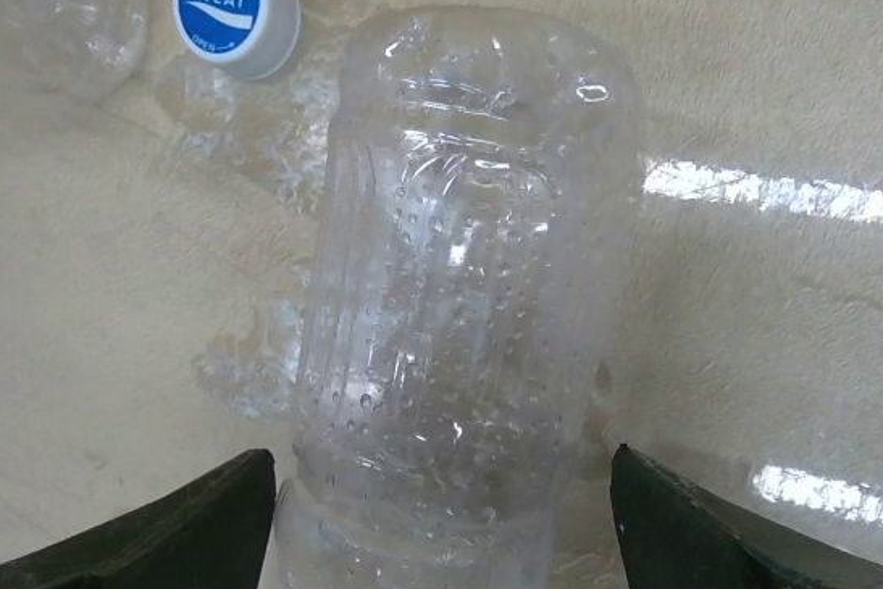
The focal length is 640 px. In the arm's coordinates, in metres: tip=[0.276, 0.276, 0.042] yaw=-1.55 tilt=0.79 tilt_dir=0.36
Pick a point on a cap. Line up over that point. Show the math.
Cap: at (242, 31)
Spot straight below the gripper: (443, 462)
Error right in the picture ≈ -0.056 m
Error up in the picture ≈ 0.106 m
Picture right, in the arm's axes = (cos(yaw), sin(yaw)) = (cos(-1.55), sin(-1.55)) = (0.021, -1.000)
Picture up, in the arm's axes = (-sin(yaw), cos(yaw)) = (1.000, 0.021)
Move = error right × picture right + error up × picture up = -0.056 × (0.021, -1.000) + 0.106 × (1.000, 0.021) = (0.105, 0.058) m
Target = tip + move = (0.276, 0.276) + (0.105, 0.058) = (0.381, 0.334) m
Distance to move = √(0.105² + 0.058²) = 0.120 m
Lined up to begin with (within 0.02 m)? 0.120 ≥ 0.02, so no
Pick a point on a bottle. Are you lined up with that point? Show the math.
Bottle: at (486, 171)
Spot straight below the gripper: (443, 462)
Error right in the picture ≈ 0.009 m
Error up in the picture ≈ 0.067 m
Picture right, in the arm's axes = (cos(yaw), sin(yaw)) = (cos(-1.55), sin(-1.55)) = (0.021, -1.000)
Picture up, in the arm's axes = (-sin(yaw), cos(yaw)) = (1.000, 0.021)
Move = error right × picture right + error up × picture up = 0.009 × (0.021, -1.000) + 0.067 × (1.000, 0.021) = (0.067, -0.008) m
Target = tip + move = (0.276, 0.276) + (0.067, -0.008) = (0.343, 0.268) m
Distance to move = √(0.067² + (-0.008)²) = 0.067 m
Lined up (within 0.02 m)? 0.067 ≥ 0.02, so no
